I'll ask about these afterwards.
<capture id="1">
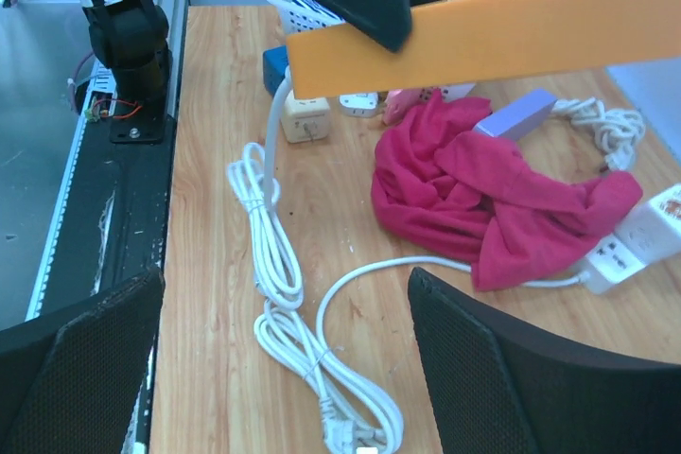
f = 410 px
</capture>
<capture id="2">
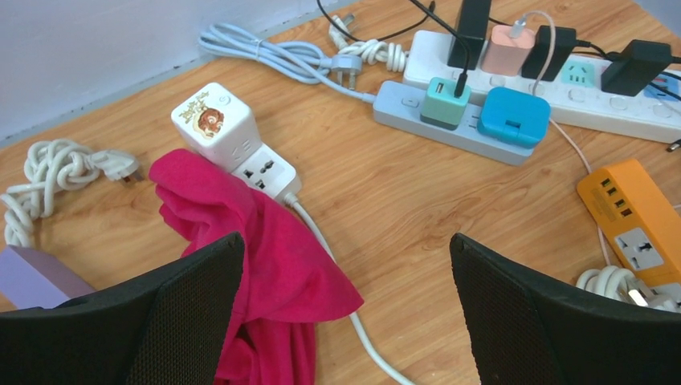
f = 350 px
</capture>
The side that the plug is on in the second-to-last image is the right.
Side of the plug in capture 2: right.
